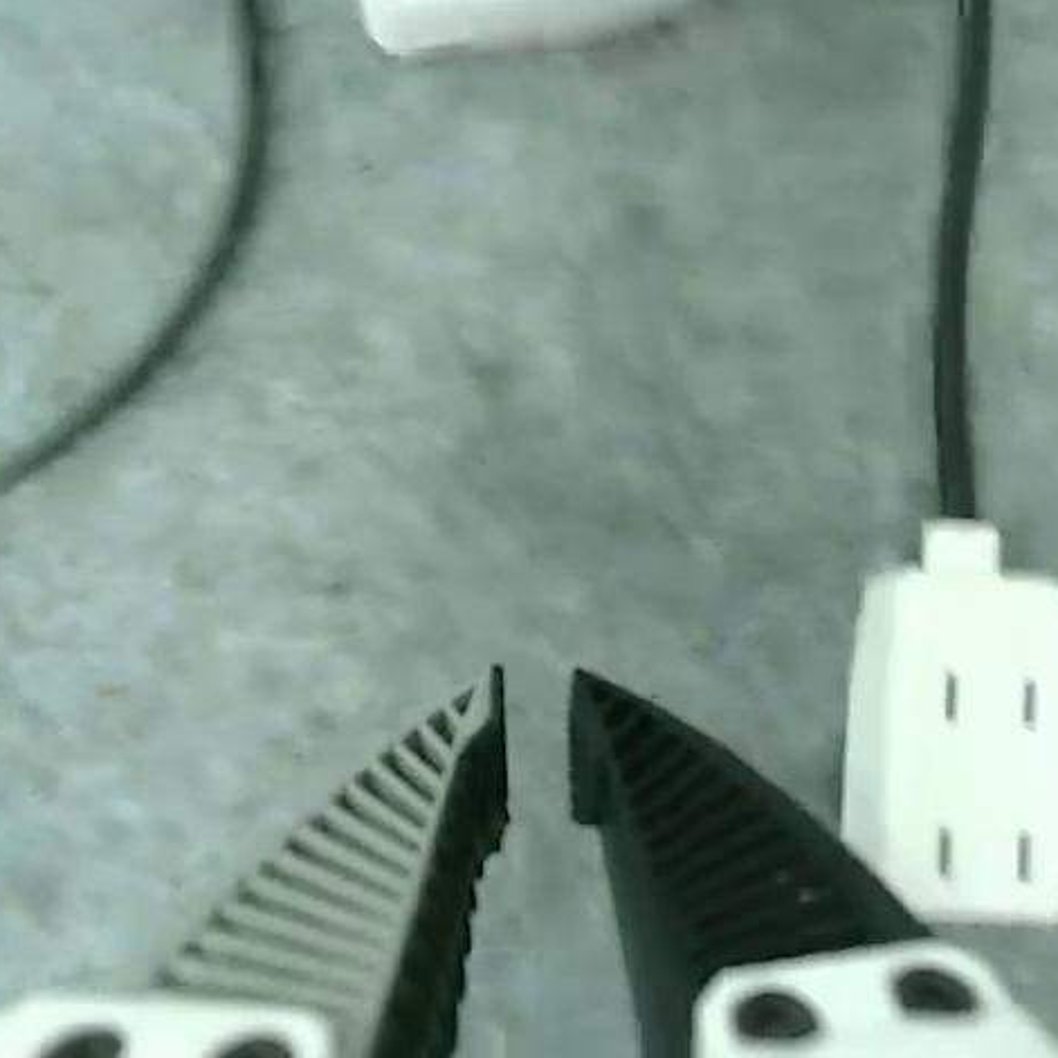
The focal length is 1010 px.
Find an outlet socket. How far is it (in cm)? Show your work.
Pixel: (962, 744)
Opposite edges: (956, 921), (967, 521)
Span in the image = √((967 - 956)² + (921 - 521)²) = 400 px
Real span ≈ 6.1 cm
Distance from the camera = focal length × real span / span in the image = 1010 × 6.1 / 400 = 15.4 cm
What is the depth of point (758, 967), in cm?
7.6
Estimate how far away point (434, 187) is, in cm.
15.6
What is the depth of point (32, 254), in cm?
15.0
